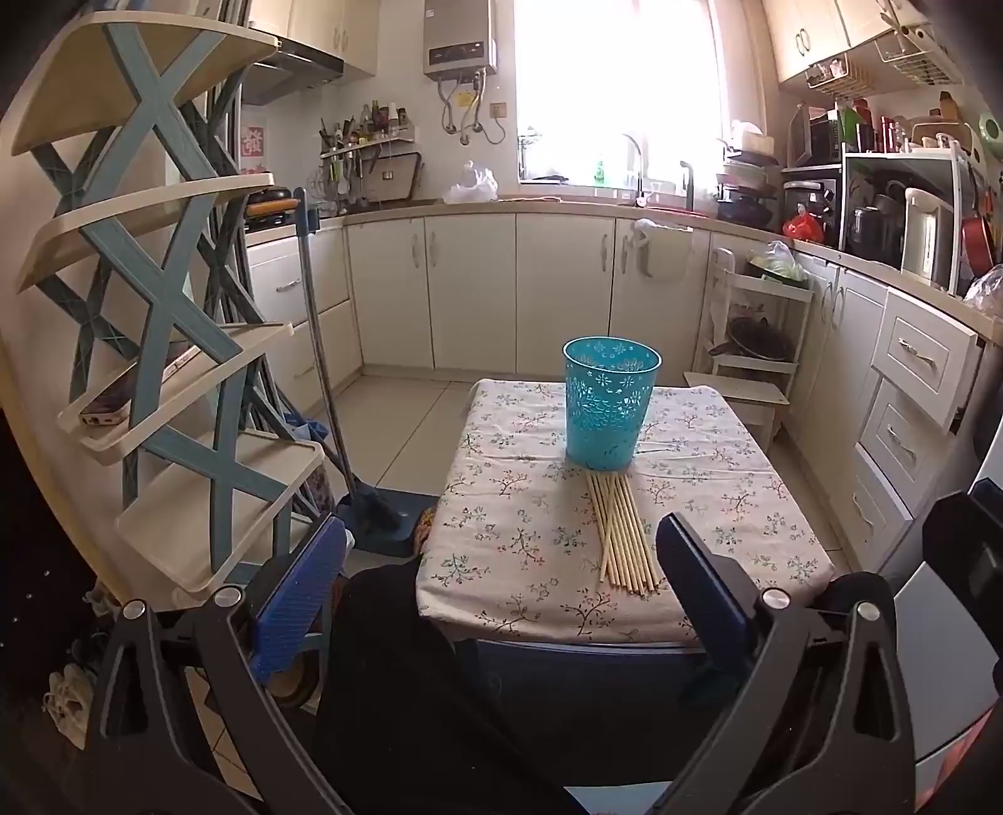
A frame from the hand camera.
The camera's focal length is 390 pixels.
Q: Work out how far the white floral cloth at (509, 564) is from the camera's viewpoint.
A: about 383 mm
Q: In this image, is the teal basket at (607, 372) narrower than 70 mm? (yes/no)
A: no
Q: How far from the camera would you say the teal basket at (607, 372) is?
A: about 446 mm
